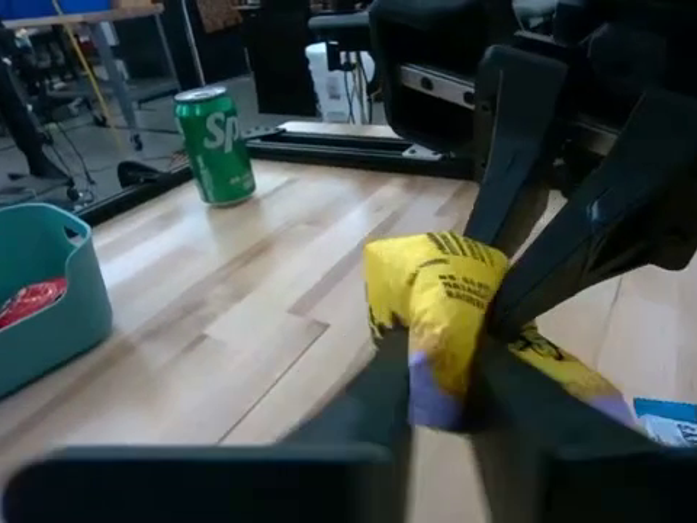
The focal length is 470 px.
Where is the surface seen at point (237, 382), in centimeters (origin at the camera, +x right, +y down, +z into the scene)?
(-7.0, 7.8, 30.8)

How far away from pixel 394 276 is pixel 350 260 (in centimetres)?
30.8

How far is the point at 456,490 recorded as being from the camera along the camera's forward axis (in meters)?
0.22

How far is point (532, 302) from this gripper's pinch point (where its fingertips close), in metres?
0.03

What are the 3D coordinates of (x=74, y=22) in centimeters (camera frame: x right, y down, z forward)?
(-187.8, -165.1, 344.4)

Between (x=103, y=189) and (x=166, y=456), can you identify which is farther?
(x=103, y=189)

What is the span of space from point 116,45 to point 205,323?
450.2 centimetres

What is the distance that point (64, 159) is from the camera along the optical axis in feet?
12.19

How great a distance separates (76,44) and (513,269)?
454.2 cm

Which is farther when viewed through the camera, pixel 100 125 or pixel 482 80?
pixel 100 125

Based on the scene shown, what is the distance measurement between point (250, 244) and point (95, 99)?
4.41 metres

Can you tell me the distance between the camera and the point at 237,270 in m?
0.43

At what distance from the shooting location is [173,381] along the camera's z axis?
32.0 centimetres

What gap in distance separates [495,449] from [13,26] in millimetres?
3746

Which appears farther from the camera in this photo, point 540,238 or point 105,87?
point 105,87

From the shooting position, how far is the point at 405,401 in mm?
71

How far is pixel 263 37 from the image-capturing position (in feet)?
13.26

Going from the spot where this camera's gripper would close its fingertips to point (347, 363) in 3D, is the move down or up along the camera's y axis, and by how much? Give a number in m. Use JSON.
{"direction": "down", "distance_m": 0.046}

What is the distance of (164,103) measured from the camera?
4637 millimetres

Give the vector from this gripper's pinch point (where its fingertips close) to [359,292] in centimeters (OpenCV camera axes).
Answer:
(-1.2, 0.5, 26.7)

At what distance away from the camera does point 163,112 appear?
14.645 ft

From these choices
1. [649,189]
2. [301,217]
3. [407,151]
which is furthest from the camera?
[407,151]

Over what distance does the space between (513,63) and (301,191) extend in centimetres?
45.2

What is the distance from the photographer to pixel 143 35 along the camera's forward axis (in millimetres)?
4164

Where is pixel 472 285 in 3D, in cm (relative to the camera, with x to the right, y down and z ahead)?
(2.8, 0.5, 10.4)

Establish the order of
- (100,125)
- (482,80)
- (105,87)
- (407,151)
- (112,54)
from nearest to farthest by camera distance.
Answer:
1. (482,80)
2. (407,151)
3. (112,54)
4. (105,87)
5. (100,125)

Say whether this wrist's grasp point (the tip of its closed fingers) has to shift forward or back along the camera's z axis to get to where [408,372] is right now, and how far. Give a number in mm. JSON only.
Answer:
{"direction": "back", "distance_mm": 26}
